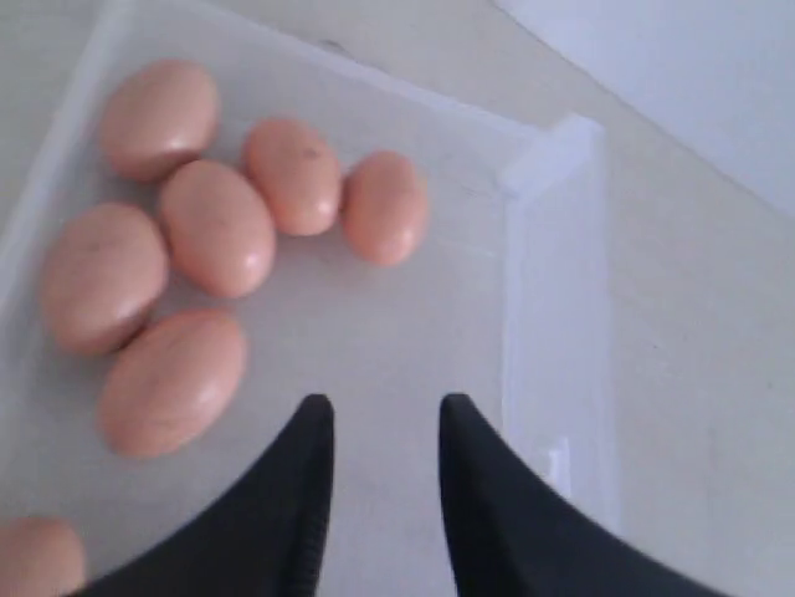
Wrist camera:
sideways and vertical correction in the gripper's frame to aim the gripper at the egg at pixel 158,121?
left 3.7 inches; up 1.7 inches
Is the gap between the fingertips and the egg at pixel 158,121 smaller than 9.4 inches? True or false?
true
